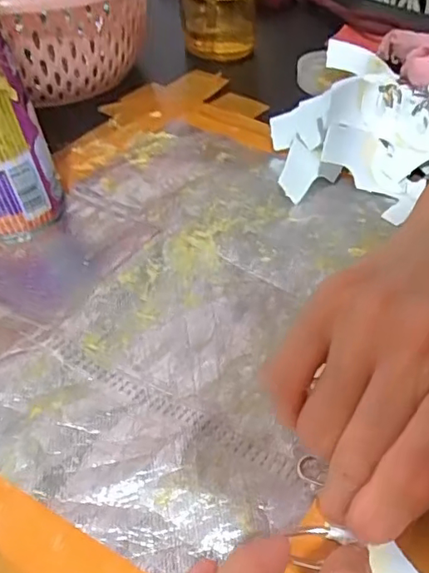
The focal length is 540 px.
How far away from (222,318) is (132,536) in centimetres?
12.9

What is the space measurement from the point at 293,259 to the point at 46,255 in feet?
0.481

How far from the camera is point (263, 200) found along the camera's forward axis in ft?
1.232

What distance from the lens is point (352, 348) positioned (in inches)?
6.85

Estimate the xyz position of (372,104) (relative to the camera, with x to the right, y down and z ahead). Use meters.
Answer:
(0.112, -0.122, 0.392)

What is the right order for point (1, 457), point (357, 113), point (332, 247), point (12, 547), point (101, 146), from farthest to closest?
point (101, 146)
point (357, 113)
point (332, 247)
point (1, 457)
point (12, 547)

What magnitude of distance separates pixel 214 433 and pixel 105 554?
68mm

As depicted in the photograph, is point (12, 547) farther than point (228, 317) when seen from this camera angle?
No

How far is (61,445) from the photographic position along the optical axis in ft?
0.788

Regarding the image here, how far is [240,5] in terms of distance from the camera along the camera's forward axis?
0.543 metres

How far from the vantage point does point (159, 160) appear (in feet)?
1.352

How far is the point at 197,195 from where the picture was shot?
37.3 cm

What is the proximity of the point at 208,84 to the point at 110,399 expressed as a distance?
32.8cm

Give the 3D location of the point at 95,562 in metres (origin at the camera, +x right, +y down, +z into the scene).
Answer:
(-0.045, 0.105, 0.198)

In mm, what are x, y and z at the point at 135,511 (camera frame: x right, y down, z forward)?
(-32, 92, 214)

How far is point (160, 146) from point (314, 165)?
11.6cm

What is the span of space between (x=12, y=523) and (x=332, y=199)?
0.900 feet

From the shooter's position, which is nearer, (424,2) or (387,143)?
(387,143)

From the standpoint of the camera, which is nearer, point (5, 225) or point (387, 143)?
point (5, 225)

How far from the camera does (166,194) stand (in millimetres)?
382

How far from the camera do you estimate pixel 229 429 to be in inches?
9.53

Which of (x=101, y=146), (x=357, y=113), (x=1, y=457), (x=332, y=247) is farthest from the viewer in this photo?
(x=101, y=146)

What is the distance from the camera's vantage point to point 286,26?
0.622 metres
